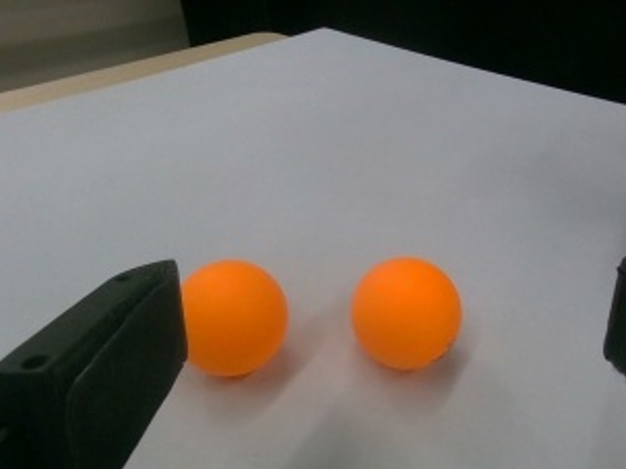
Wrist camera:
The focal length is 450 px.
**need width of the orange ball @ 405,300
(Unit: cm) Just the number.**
3.7

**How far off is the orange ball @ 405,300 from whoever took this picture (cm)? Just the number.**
14.7

